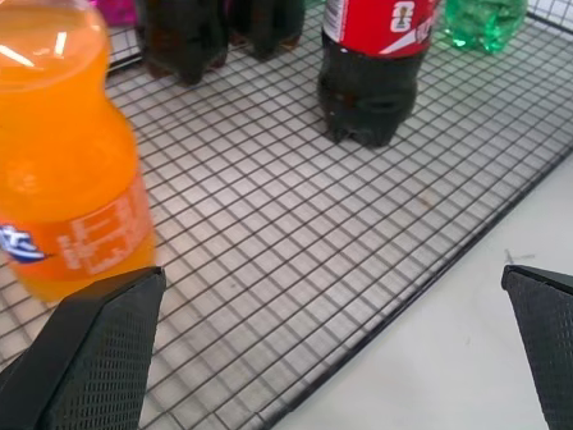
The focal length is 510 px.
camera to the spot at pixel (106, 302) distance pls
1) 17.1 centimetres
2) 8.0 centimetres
2
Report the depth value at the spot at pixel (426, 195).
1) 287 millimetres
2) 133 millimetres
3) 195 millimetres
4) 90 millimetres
1
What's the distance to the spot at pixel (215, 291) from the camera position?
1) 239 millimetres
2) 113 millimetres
1
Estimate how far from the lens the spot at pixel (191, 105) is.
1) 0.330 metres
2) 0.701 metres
1
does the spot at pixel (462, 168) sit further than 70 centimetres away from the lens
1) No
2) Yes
1
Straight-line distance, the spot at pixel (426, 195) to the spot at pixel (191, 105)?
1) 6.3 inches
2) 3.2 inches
1
